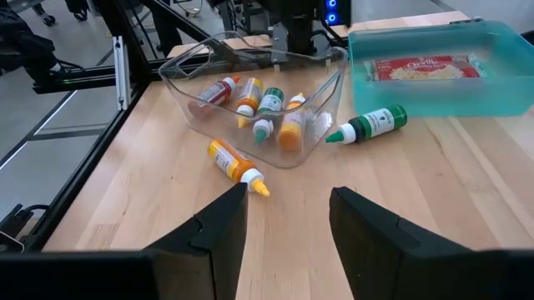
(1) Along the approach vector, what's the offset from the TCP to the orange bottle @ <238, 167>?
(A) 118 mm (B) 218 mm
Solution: (B) 218 mm
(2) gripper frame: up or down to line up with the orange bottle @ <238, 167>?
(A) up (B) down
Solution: (B) down
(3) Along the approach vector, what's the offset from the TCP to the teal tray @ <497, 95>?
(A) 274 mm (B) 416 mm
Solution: (A) 274 mm
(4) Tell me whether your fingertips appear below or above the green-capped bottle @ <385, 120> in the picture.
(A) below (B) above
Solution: (A) below
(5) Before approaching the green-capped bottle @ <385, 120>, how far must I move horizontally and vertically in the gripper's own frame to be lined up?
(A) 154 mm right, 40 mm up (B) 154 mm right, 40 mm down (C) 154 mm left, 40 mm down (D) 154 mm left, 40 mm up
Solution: (B) 154 mm right, 40 mm down
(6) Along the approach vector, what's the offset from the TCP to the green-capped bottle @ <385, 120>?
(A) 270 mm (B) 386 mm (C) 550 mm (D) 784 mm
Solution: (A) 270 mm
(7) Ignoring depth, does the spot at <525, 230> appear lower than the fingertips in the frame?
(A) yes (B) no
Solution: (A) yes
